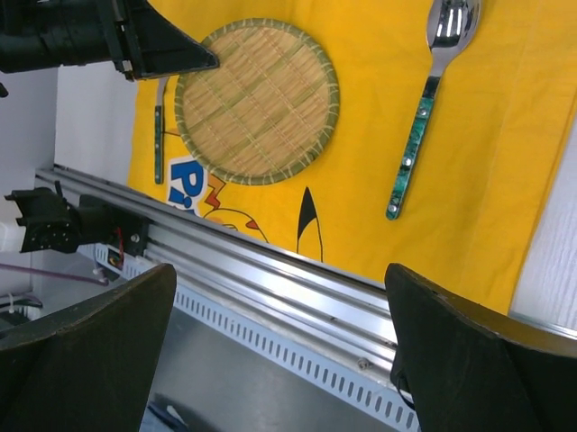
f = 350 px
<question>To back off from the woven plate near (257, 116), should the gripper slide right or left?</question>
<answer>right</answer>
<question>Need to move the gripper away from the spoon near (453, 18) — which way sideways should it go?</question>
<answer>left</answer>
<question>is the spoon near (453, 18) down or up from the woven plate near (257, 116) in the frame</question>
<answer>up</answer>
